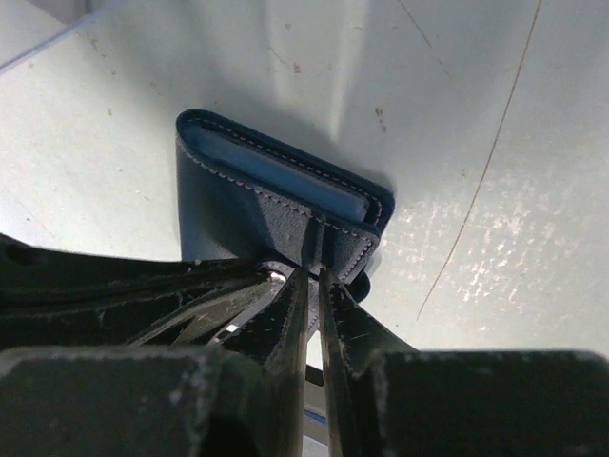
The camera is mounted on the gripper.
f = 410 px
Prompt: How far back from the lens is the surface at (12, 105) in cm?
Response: About 18.6 cm

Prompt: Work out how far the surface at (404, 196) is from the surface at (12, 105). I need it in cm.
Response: About 17.9 cm

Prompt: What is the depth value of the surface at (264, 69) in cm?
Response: About 11.6 cm

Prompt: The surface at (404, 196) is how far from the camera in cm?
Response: About 12.6 cm

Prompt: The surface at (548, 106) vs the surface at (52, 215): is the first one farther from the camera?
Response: No

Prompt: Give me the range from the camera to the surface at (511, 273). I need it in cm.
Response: About 13.0 cm

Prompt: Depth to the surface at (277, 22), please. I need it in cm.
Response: About 10.4 cm

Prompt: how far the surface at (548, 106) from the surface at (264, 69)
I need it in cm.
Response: About 7.3 cm

